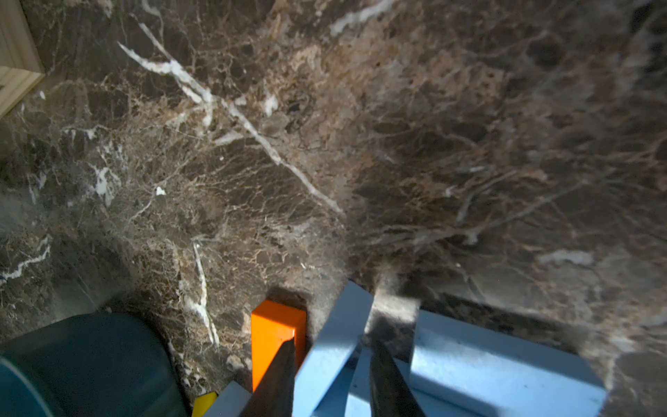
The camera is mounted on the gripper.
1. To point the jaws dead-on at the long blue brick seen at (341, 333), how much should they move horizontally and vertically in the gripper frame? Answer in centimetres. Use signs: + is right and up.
(0.4, 0.4)
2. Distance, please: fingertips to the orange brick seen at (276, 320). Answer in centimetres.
4.2
